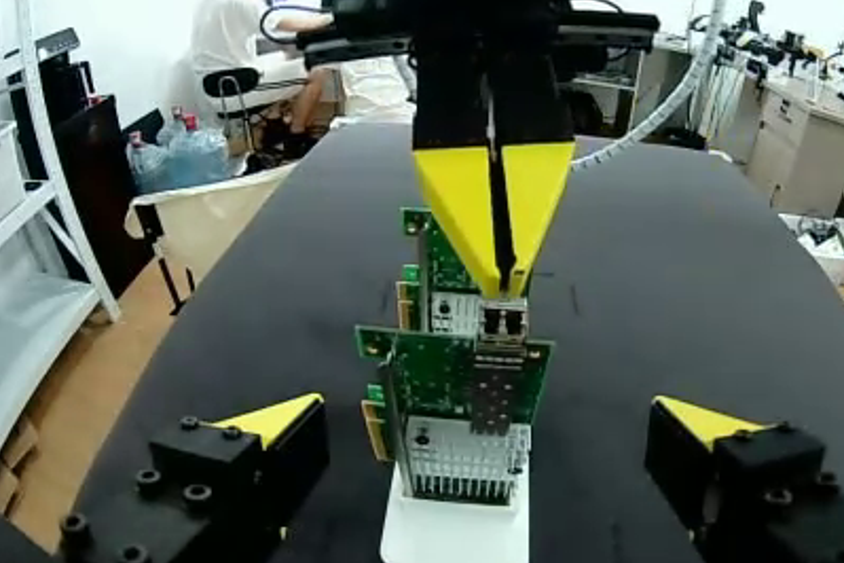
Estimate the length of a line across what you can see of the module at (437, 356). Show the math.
Physical size ≈ 6.5 cm
Edges: (359, 339), (542, 380)
Apparent size = √((542 - 359)² + (380 - 339)²) = 188 px
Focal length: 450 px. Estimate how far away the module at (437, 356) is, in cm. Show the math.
Depth = focal length · physical size / apparent size = 450 · 6.5 / 188 = 15.6 cm
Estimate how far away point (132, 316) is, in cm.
126.0
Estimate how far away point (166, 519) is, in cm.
4.5
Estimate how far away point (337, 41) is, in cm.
15.1
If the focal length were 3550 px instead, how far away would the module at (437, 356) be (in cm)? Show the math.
Depth = focal length · physical size / apparent size = 3550 · 6.5 / 188 = 122.7 cm
